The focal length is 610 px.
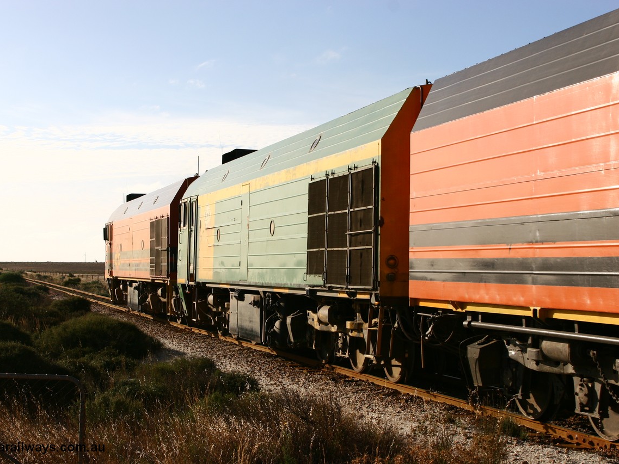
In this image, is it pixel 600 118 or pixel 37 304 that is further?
pixel 37 304

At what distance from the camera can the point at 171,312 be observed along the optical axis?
20.1m

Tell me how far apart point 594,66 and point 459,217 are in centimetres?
219

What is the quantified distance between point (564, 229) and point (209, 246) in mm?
11206

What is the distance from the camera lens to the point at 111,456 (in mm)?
5537

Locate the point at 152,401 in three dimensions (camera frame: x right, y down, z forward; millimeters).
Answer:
(-2135, 2305, 8257)

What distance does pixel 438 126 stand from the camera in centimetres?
777

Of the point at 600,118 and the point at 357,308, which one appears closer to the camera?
the point at 600,118

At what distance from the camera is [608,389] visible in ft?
18.9

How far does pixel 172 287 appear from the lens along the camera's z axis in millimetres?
20071

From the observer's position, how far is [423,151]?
7.99 m

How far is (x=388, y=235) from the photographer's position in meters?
8.74

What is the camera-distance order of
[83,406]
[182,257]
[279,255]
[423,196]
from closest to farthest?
[83,406] → [423,196] → [279,255] → [182,257]

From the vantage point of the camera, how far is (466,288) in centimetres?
710

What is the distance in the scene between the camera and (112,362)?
11997mm

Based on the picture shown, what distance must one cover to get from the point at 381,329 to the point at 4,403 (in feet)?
17.2

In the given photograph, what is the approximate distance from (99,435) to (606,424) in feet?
16.7

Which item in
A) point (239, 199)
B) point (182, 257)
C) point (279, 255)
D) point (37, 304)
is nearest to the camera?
point (279, 255)

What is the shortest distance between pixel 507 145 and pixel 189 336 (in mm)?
12762

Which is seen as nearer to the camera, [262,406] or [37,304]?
[262,406]

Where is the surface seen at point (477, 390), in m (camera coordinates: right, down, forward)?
(2.02, 1.91, 7.41)

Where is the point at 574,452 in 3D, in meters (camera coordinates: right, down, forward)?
(2.56, 2.14, 5.98)

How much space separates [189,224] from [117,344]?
459 cm
